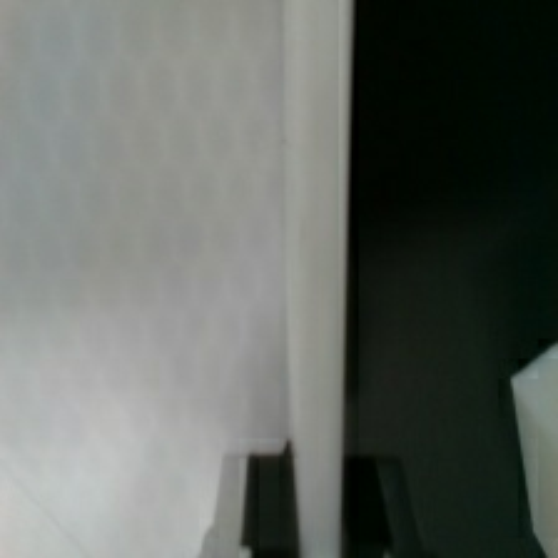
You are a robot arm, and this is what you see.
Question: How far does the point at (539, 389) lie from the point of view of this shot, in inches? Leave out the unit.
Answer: 3.8

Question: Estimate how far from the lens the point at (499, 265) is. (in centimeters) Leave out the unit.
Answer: 9.3

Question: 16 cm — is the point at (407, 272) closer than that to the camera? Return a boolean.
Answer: True

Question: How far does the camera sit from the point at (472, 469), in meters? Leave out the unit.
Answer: 0.104

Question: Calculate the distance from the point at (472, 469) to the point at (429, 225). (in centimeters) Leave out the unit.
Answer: 4.2

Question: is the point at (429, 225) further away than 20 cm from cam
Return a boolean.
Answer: False

